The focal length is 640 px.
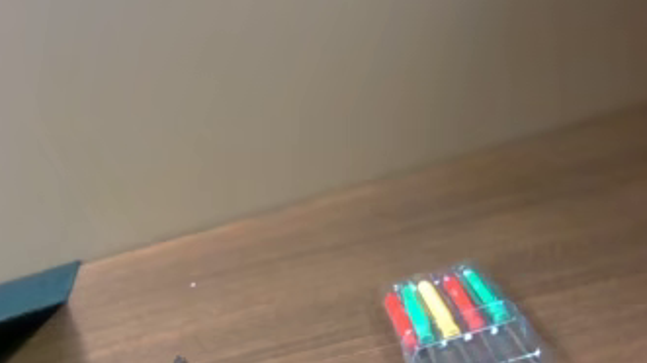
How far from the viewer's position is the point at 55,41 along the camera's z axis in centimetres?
55.3

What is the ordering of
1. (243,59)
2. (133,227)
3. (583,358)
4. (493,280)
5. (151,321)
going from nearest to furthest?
1. (583,358)
2. (493,280)
3. (151,321)
4. (243,59)
5. (133,227)

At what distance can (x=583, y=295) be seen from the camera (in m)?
0.41

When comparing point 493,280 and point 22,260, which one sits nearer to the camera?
point 493,280

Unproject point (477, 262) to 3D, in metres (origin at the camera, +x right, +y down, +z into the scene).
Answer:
(0.111, 0.060, 0.469)

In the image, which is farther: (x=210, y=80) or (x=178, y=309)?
(x=210, y=80)

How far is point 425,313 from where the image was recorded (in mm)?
413

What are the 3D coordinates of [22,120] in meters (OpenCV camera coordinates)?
(-0.280, -0.057, 0.571)

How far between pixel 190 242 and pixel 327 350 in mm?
244

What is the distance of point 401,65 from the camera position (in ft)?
2.01

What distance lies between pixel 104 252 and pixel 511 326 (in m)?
0.41

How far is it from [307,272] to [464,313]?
14.7 centimetres

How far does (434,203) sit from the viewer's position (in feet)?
1.87

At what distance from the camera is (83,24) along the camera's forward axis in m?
0.55

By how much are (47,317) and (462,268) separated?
35.5 cm

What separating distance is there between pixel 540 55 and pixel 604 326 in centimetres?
32.8

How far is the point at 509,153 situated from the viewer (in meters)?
0.63

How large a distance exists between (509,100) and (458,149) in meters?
0.07

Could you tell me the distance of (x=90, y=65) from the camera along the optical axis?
22.25 inches

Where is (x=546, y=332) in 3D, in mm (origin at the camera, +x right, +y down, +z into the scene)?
(132, 91, 385)

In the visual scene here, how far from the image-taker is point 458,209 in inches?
21.58

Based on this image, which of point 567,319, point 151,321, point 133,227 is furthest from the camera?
point 133,227

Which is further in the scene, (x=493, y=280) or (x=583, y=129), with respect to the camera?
(x=583, y=129)
